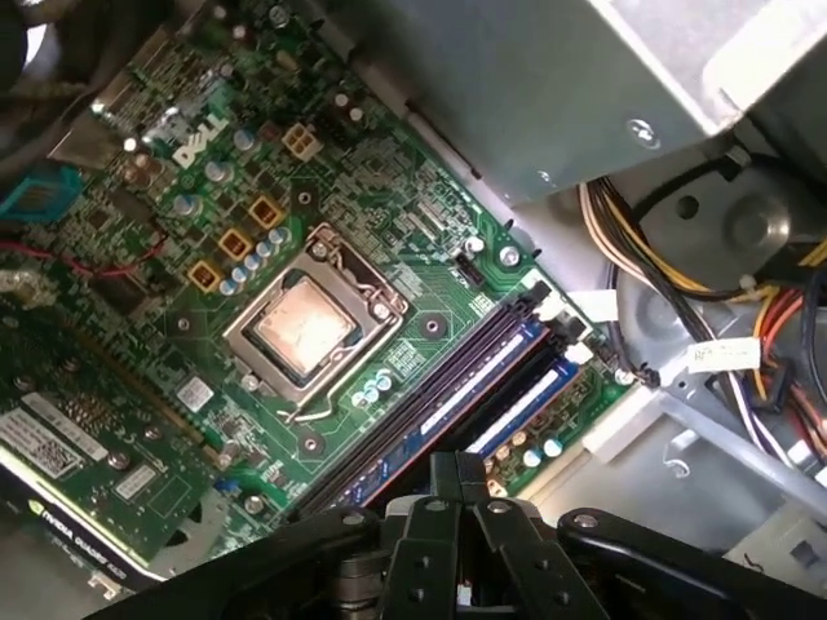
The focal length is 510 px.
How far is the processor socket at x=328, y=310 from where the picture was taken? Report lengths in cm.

21.1 cm

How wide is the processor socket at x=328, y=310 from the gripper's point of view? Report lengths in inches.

2.6 in

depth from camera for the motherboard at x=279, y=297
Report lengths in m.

0.211 m

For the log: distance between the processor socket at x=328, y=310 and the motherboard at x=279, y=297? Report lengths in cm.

2.1 cm

